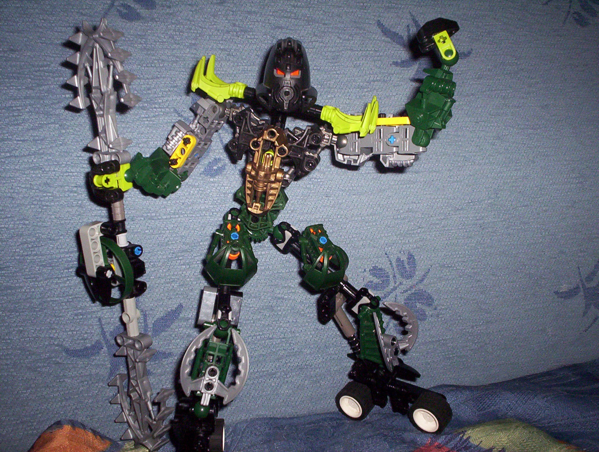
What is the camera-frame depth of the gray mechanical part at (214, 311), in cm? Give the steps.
Edges: (199, 306), (241, 306)
Physical size across the line of sight ~ 2.5 cm
Size in the image = 241 - 199 = 42 px
Focal length ~ 660 px
Depth = focal length * physical size / size in the image = 660 * 2.5 / 42 = 39.3 cm
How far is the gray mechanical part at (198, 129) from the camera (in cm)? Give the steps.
Edges: (224, 102), (178, 172)
Physical size across the line of sight ~ 5.2 cm
Size in the image = sqrt((224 - 178)**2 + (172 - 102)**2) = 84 px
Depth = focal length * physical size / size in the image = 660 * 5.2 / 84 = 40.9 cm
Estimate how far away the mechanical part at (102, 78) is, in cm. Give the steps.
Edges: (102, 18), (120, 163)
Physical size across the line of sight ~ 8.7 cm
Size in the image = sqrt((120 - 102)**2 + (163 - 18)**2) = 146 px
Depth = focal length * physical size / size in the image = 660 * 8.7 / 146 = 39.3 cm
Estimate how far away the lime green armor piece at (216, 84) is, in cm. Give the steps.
Edges: (194, 69), (244, 90)
Physical size across the line of sight ~ 3.2 cm
Size in the image = sqrt((244 - 194)**2 + (90 - 69)**2) = 54 px
Depth = focal length * physical size / size in the image = 660 * 3.2 / 54 = 39.1 cm
